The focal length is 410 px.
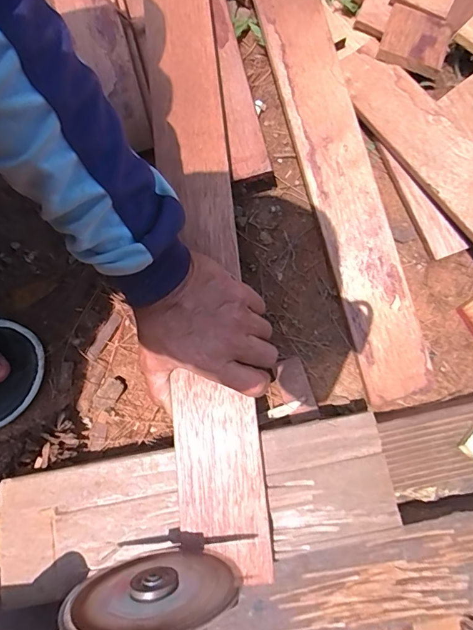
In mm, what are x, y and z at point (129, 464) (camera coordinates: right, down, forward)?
(-86, 118, 339)

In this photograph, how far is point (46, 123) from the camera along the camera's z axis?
0.647 ft

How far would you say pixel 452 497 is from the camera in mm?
357

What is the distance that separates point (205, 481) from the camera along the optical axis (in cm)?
32.7

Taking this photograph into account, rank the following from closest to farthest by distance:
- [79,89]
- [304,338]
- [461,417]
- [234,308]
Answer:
[79,89] < [234,308] < [461,417] < [304,338]

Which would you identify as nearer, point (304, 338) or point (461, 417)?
point (461, 417)

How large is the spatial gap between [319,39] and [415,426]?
0.377 meters

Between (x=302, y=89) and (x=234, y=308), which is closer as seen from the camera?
(x=234, y=308)

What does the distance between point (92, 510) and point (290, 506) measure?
6.06 inches

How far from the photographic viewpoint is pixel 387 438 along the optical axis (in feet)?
1.181

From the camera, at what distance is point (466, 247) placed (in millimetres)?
407

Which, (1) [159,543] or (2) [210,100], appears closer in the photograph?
(1) [159,543]

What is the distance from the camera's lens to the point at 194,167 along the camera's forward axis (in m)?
0.363

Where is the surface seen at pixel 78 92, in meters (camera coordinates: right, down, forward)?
(-0.083, -0.118, 0.207)

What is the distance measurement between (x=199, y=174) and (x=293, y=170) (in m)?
0.126

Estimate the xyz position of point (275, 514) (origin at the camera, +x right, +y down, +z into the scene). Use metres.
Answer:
(0.030, 0.153, 0.335)

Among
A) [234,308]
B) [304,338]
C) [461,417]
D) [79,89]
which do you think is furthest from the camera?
[304,338]

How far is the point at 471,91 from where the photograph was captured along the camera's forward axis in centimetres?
39.3

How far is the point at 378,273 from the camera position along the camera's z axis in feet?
1.300

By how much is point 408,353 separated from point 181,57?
13.99 inches

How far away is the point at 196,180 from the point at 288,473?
257 mm

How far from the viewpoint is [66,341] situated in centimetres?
40.6

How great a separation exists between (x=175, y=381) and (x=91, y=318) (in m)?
0.130
